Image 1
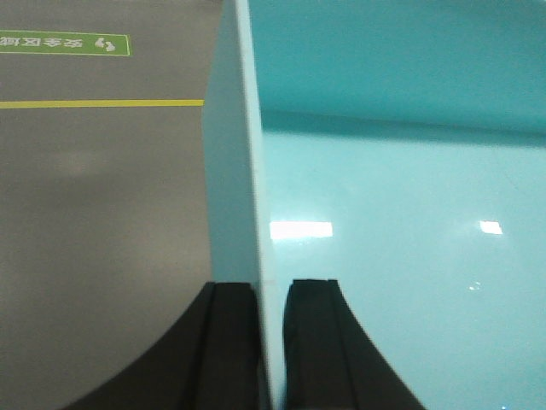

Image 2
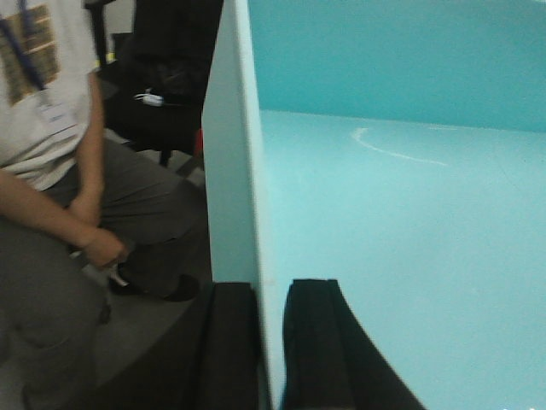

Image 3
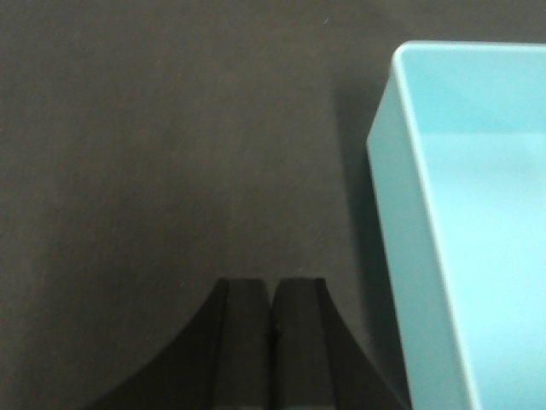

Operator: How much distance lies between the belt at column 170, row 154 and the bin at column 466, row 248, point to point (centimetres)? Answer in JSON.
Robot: {"result_cm": 23.8}
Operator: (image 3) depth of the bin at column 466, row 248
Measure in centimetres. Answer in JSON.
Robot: {"result_cm": 32.5}
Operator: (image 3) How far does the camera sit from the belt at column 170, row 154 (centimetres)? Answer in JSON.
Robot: {"result_cm": 32.5}
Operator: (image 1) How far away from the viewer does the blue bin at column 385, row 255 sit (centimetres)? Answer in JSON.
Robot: {"result_cm": 22.9}
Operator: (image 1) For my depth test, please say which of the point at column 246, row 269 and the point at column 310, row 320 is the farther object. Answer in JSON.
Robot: {"result": "point at column 246, row 269"}
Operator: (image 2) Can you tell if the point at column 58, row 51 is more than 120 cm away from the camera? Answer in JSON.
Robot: {"result": false}
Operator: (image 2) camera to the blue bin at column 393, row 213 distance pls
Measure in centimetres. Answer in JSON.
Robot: {"result_cm": 24.3}
